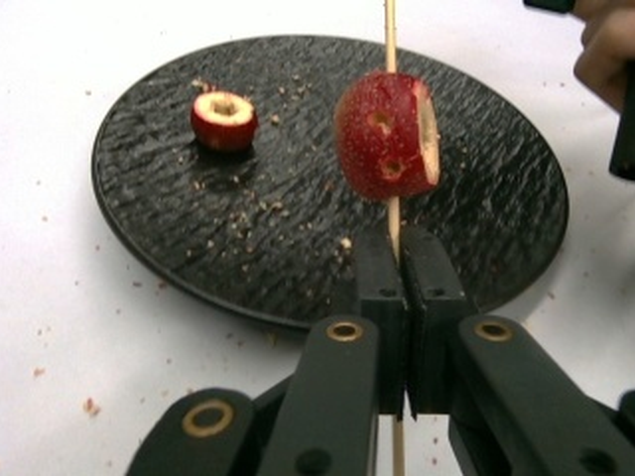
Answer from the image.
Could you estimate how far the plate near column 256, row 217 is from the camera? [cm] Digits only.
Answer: 17.7
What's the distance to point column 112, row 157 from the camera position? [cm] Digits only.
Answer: 17.8
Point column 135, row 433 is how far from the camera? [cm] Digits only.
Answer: 13.0
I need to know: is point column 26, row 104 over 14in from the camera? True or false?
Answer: False
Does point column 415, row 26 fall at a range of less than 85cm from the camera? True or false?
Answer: True
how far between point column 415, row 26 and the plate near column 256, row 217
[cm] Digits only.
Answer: 26.4
